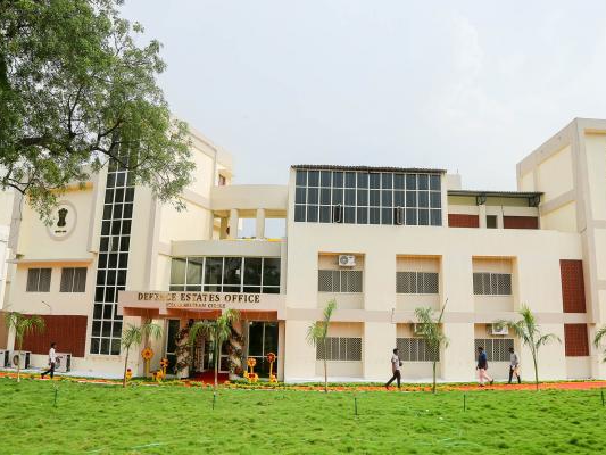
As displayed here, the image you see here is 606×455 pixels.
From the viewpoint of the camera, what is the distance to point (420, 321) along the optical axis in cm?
2355

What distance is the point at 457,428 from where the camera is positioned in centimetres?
1237

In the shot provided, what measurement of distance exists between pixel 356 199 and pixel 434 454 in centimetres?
1792

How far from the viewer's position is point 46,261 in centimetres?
2838

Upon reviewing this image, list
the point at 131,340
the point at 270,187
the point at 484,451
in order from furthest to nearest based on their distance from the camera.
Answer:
the point at 270,187, the point at 131,340, the point at 484,451

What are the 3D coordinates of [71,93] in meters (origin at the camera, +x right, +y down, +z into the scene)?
(-6.98, -4.03, 16.22)

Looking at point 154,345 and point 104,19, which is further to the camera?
point 154,345

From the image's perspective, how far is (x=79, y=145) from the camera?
17360 mm

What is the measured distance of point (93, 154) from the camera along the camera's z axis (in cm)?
1806

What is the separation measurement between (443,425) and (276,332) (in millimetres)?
13433

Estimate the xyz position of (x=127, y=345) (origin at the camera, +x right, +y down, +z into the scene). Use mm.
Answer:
(-6734, 4538, 20639)

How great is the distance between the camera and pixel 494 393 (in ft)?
60.1

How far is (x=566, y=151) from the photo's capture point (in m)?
28.1

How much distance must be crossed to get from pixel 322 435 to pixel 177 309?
13291 mm

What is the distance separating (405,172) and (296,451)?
62.9ft

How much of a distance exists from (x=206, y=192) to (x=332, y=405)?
60.3ft

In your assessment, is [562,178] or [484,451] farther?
[562,178]

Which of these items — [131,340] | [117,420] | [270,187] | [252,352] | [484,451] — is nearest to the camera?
[484,451]

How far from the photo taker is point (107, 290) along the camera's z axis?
88.8 feet

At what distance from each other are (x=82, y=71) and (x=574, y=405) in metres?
17.1

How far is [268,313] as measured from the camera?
939 inches

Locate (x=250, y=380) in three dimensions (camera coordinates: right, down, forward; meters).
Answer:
(-2.21, 6.49, 22.50)
